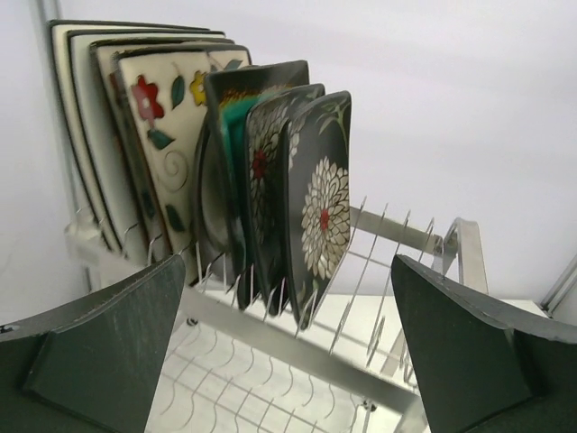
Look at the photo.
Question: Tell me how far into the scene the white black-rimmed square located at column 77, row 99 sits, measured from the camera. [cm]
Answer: 26.2 centimetres

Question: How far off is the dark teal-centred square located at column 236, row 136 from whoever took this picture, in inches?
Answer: 11.0 inches

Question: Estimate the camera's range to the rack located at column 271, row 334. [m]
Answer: 0.279 metres

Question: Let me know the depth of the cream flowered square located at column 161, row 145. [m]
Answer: 0.301 metres

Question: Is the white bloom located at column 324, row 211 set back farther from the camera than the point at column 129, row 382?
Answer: yes

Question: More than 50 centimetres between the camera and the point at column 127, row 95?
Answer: no

